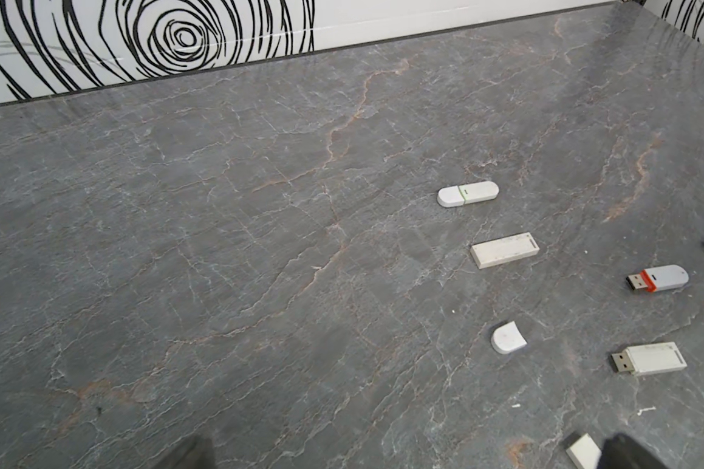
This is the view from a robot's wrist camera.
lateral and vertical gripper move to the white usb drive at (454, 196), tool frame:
Right by 4 cm / down by 6 cm
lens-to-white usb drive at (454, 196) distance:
36 cm
